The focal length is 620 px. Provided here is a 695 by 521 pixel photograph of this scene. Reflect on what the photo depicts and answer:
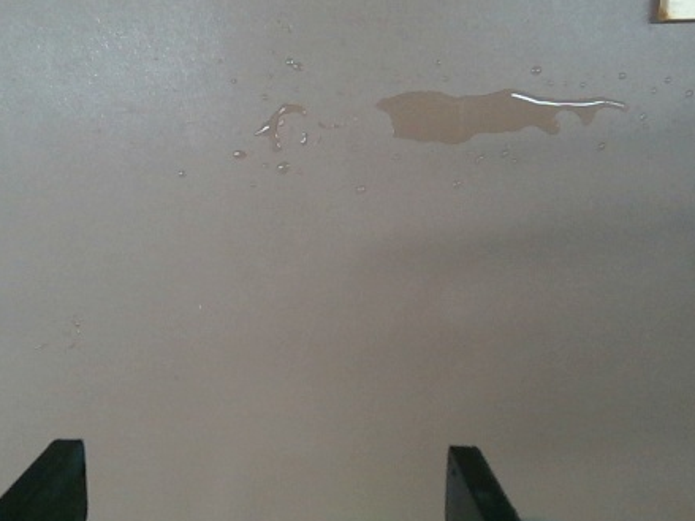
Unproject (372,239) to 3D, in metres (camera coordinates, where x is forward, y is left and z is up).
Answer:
(0.601, -0.023, 0.020)

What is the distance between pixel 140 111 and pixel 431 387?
0.398 metres

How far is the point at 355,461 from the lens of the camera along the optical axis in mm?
666

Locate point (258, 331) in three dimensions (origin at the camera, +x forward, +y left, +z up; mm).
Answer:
(619, 91, -72)

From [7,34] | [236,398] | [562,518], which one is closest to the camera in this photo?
[7,34]

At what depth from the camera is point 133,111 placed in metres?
0.554

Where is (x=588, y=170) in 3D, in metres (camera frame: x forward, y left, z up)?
(0.595, -0.227, 0.086)

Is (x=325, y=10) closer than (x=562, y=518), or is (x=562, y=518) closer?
(x=325, y=10)

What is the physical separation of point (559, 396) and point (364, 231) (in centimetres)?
27.2

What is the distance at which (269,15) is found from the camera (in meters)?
0.539

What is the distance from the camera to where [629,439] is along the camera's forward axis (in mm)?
677

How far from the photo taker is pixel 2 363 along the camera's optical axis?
61.2cm

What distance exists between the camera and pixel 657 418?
0.672 metres

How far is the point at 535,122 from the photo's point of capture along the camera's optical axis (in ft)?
1.902

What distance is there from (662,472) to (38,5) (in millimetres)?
786

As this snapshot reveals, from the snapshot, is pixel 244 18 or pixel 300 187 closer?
pixel 244 18

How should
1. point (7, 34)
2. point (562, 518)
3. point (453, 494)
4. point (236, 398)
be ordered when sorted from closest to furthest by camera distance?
point (453, 494)
point (7, 34)
point (236, 398)
point (562, 518)

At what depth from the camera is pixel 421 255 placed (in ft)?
1.995

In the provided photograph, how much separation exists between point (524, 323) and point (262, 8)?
1.300 feet

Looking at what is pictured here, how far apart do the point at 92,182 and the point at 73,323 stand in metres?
0.147

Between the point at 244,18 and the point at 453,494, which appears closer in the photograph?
the point at 453,494

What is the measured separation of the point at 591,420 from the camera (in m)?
0.668

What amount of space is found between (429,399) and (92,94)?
1.476ft
